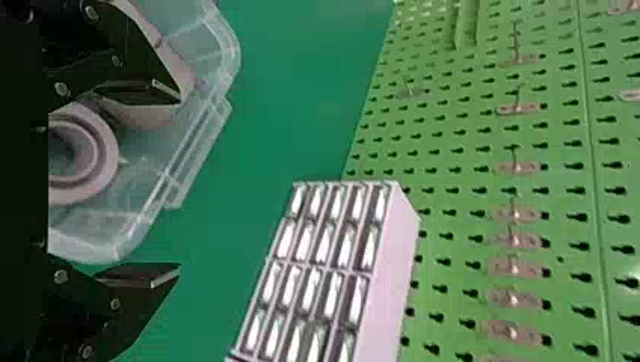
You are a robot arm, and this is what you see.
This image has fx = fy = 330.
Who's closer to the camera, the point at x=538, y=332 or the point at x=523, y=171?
The point at x=538, y=332.
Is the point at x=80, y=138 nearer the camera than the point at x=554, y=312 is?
Yep.
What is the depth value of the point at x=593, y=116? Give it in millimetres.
595mm.
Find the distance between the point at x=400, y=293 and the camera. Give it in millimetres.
562mm.
